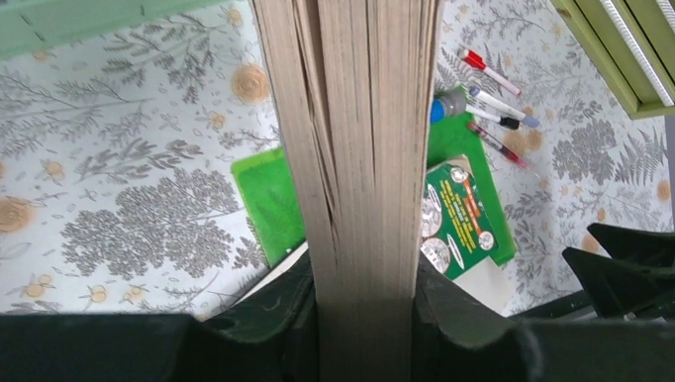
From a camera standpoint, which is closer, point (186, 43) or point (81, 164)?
point (81, 164)

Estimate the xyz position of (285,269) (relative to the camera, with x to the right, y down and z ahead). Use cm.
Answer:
(-5.3, 8.2, 44.8)

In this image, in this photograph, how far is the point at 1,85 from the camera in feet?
1.238

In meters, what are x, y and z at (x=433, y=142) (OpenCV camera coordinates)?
(0.122, -0.062, 0.532)

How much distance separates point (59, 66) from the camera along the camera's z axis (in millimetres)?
392

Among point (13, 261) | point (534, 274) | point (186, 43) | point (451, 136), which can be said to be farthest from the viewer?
point (534, 274)

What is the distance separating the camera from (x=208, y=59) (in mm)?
436

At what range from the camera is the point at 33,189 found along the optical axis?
1.263 feet

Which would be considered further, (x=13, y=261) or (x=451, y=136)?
(x=451, y=136)

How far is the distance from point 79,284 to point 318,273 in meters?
0.386

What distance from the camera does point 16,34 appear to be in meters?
0.343

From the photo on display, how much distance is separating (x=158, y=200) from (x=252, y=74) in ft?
0.517

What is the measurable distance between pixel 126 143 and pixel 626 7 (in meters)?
0.651

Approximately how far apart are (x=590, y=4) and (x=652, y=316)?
0.449m

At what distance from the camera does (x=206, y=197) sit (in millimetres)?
436

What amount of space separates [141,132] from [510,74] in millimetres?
472

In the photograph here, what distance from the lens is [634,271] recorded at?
37.5 centimetres

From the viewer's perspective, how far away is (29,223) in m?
0.384

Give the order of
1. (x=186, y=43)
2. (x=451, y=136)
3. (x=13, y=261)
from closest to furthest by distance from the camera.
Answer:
(x=13, y=261)
(x=186, y=43)
(x=451, y=136)

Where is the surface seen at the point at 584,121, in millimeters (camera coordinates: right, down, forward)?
(390, -110, 638)

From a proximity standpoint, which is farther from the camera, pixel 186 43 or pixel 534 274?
pixel 534 274

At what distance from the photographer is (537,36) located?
601mm
